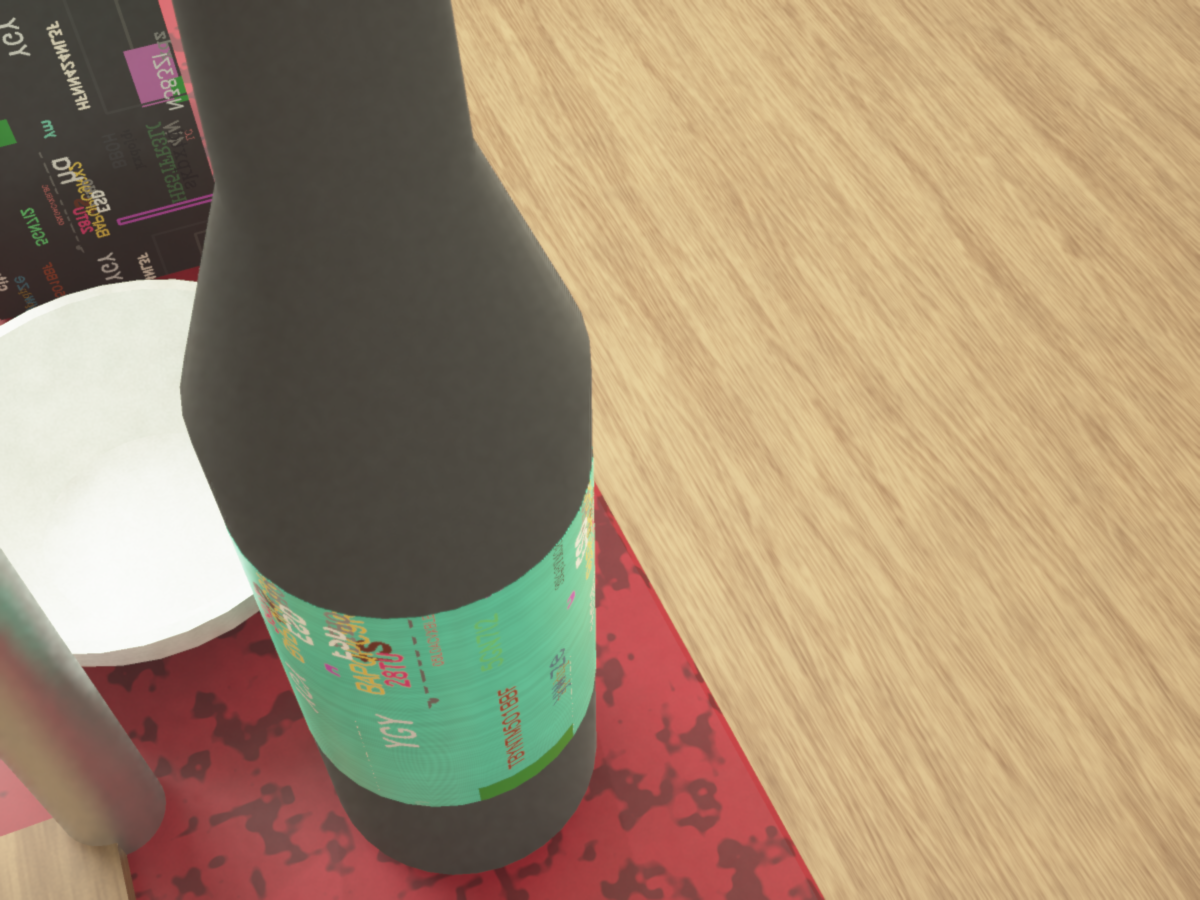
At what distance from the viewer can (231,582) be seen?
0.339 m

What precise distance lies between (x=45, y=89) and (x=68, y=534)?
108 mm

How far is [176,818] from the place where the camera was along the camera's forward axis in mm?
309

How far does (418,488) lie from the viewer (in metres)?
0.185

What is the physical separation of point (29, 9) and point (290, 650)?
0.180 metres

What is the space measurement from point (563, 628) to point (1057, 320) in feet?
4.869

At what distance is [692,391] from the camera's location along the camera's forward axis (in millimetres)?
1555

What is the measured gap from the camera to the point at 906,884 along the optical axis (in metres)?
1.239

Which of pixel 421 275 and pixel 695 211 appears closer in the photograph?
pixel 421 275

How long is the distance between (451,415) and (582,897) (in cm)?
15.5

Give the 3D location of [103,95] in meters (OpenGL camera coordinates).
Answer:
(-0.123, 0.088, -0.347)

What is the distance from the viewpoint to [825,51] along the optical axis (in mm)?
1885

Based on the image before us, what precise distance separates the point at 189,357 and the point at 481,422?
43 mm

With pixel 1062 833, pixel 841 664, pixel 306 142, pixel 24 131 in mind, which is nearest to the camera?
pixel 306 142

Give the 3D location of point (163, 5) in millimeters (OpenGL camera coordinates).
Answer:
(-146, 149, -471)

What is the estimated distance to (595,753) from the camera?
1.040ft

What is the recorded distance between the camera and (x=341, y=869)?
0.992 ft

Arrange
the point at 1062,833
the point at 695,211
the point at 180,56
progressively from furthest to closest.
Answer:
the point at 695,211, the point at 1062,833, the point at 180,56

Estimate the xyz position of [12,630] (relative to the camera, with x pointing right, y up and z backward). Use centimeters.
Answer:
(-9.7, -3.0, -23.2)

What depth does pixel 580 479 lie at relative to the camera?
21.3 cm

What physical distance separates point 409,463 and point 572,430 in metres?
0.027

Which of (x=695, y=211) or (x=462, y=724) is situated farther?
(x=695, y=211)
